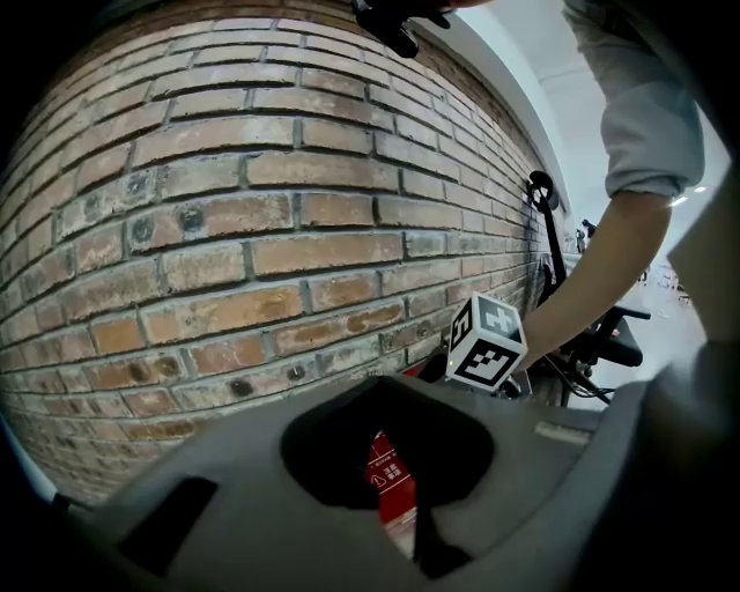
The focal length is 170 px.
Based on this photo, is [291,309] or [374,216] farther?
[374,216]

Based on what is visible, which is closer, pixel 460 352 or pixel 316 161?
pixel 460 352

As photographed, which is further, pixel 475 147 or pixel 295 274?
pixel 475 147

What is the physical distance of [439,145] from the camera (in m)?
0.304

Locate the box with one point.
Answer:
(390, 480)

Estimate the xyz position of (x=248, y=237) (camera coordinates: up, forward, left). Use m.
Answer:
(0.070, 0.185, 0.155)

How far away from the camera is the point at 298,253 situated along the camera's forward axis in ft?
0.724

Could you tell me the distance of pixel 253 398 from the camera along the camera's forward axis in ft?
0.716

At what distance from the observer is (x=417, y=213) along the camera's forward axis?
30.7cm

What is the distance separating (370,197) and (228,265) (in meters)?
0.224

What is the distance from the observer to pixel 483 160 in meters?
0.395

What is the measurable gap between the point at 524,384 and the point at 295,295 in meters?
0.343

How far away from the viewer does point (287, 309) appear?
22.6 cm

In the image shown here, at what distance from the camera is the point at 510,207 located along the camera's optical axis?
0.521m

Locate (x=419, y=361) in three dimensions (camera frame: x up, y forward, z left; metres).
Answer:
(-0.161, 0.391, -0.110)

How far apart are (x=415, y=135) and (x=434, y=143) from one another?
5.4cm

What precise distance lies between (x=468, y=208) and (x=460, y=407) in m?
0.465

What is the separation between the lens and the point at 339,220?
9.40 inches
